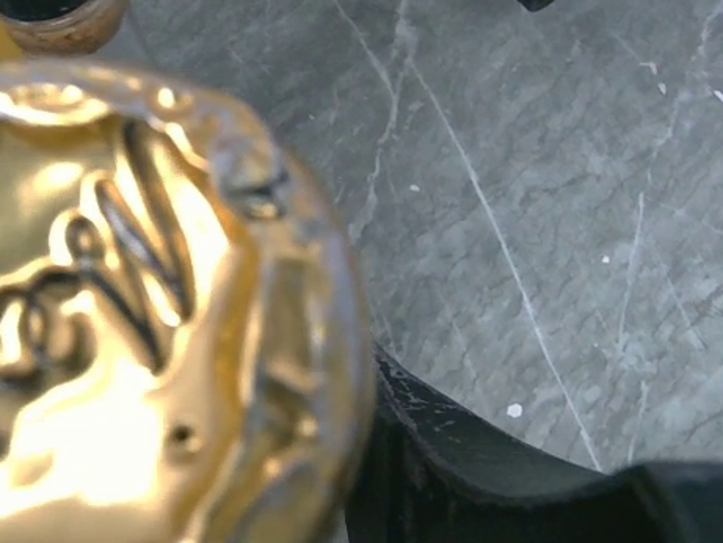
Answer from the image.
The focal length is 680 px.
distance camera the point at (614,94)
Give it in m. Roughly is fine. 0.42
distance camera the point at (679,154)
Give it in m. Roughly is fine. 0.41
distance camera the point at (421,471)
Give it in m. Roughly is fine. 0.07
